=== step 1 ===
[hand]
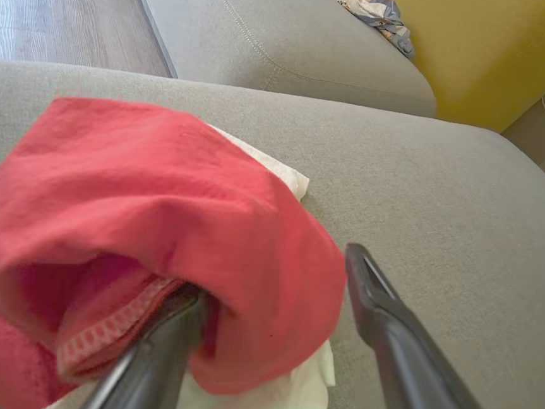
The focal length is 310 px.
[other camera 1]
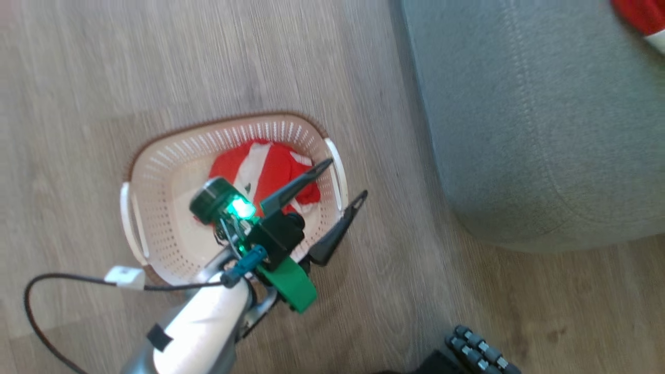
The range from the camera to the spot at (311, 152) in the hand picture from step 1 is 33.2 cm.
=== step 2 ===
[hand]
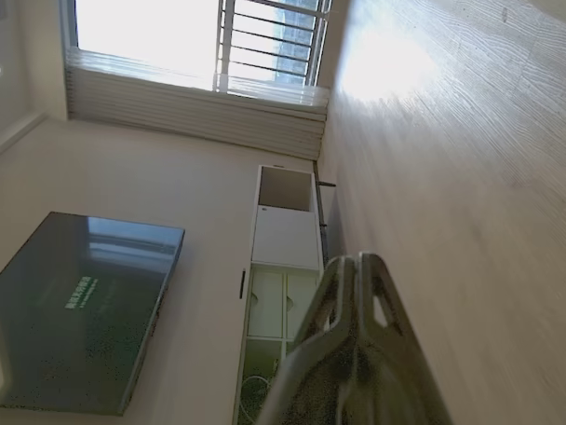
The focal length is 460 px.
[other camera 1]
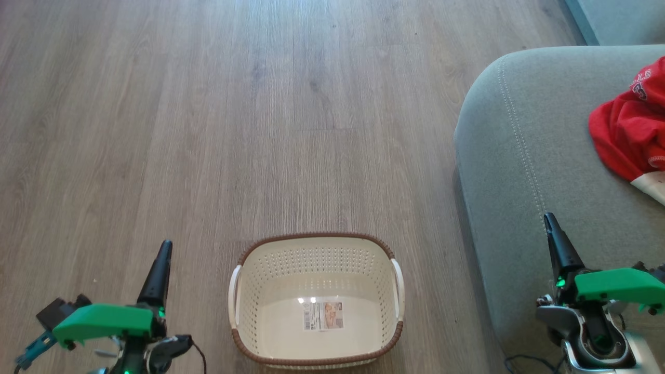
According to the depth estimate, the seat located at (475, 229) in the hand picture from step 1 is 35.5 cm from the camera.
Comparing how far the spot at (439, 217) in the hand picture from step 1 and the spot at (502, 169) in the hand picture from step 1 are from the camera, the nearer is the spot at (439, 217) in the hand picture from step 1.
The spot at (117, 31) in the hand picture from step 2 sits 365.5 cm from the camera.
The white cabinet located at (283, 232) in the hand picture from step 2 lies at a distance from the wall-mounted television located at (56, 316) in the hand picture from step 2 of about 99.4 cm.
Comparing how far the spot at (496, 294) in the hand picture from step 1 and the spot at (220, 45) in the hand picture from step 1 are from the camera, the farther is the spot at (220, 45) in the hand picture from step 1.
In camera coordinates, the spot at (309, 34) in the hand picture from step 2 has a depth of 360.9 cm.
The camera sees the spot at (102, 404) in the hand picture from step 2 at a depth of 175.7 cm.
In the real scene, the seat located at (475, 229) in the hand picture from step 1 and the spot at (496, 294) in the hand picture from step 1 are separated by 8.5 cm, point to point.
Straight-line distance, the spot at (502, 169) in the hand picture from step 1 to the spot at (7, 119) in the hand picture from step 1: 65.0 cm.
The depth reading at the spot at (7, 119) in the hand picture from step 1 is 23.3 cm.
